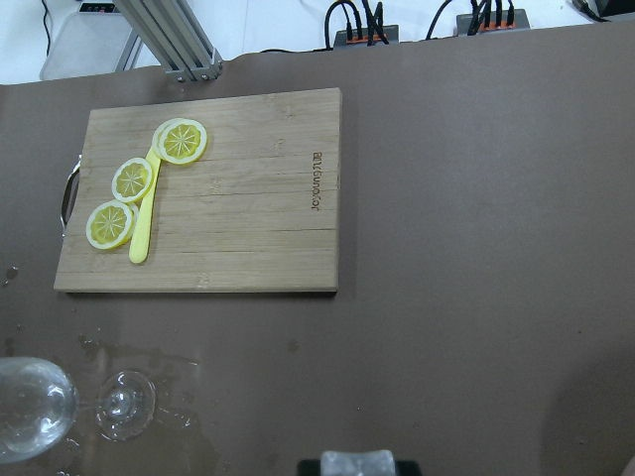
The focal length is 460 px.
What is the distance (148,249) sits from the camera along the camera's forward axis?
0.51 metres

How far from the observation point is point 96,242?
0.52 m

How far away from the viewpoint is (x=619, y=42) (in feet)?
1.64

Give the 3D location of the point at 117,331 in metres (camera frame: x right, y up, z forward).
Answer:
(-0.224, -0.106, 0.511)

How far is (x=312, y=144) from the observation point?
51.8 centimetres

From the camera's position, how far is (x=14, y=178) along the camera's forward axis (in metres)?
0.61

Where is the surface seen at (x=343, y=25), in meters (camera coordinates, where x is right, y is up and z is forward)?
(0.039, 0.325, 0.705)

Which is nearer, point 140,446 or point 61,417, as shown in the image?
point 61,417

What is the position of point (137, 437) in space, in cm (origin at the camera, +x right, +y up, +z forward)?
(-18.6, -20.7, 47.0)

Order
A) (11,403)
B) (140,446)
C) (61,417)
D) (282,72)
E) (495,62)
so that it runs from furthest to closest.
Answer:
(282,72)
(495,62)
(140,446)
(61,417)
(11,403)

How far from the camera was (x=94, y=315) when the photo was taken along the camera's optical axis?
0.52m

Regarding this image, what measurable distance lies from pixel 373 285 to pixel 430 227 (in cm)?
8.5

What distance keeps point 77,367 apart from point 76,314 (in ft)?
0.20

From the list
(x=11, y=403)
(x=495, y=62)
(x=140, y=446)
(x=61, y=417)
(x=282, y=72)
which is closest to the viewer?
(x=11, y=403)

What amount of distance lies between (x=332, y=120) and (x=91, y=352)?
37.5 cm

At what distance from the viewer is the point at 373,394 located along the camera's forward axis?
0.44m

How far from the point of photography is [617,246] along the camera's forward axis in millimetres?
437

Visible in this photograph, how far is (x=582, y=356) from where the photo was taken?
413 millimetres

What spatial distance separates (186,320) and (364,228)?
0.716 feet

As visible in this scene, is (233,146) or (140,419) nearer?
(140,419)

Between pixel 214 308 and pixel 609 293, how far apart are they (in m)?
0.39

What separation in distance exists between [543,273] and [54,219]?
1.861 ft
